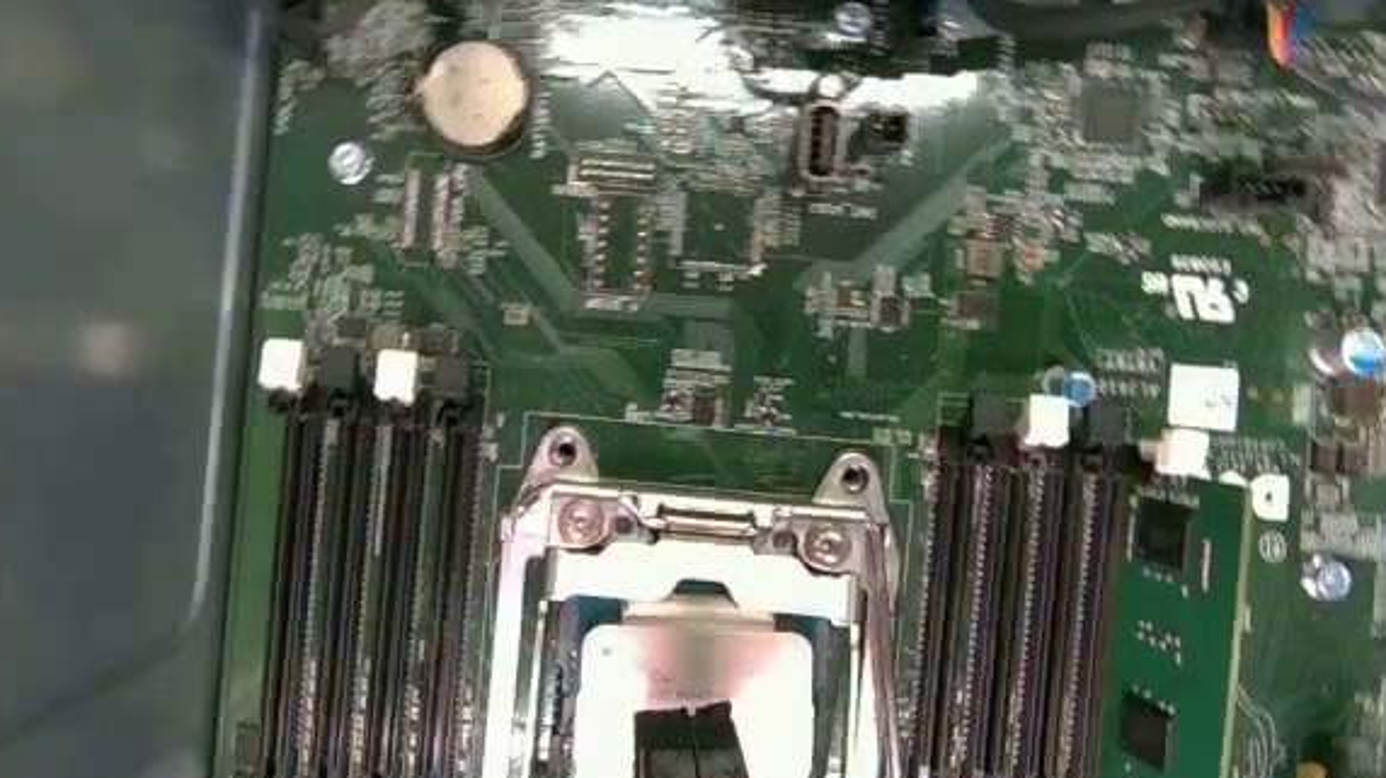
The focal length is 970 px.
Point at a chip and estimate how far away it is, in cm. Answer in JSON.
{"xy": [1108, 105], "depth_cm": 18.6}
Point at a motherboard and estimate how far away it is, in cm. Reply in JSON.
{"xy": [786, 350], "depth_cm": 18.5}
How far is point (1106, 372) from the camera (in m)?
0.185
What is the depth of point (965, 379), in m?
0.185
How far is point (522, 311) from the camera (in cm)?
18.6
